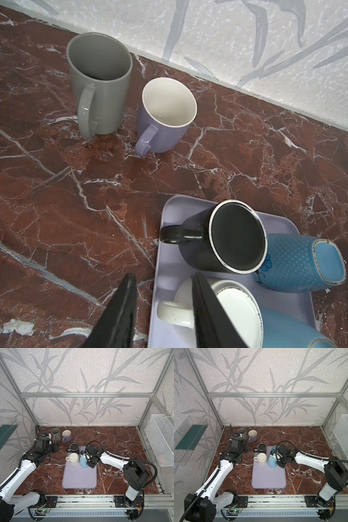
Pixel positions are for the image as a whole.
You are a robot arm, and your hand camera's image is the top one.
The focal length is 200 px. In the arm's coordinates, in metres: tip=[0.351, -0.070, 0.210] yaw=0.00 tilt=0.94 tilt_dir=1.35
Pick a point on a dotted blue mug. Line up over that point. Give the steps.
Dotted blue mug: at (299, 262)
Spot straight below the gripper: (119, 277)
Error right in the image ≈ 0.217 m
Error up in the image ≈ 0.015 m
Image right, in the arm's axes = (cos(yaw), sin(yaw)) = (cos(0.00), sin(0.00)) = (1.000, 0.000)
Image up, in the arm's axes = (-sin(yaw), cos(yaw)) = (0.000, 1.000)
Move = error right × image right + error up × image up = 0.217 × (1.000, 0.000) + 0.015 × (0.000, 1.000) = (0.217, 0.015) m
New position = tip + move = (0.351, -0.070) + (0.217, 0.015) = (0.568, -0.055) m
Distance to move = √(0.217² + 0.015²) = 0.218 m
Lined up before moving (within 0.02 m)? 0.218 ≥ 0.02, so no
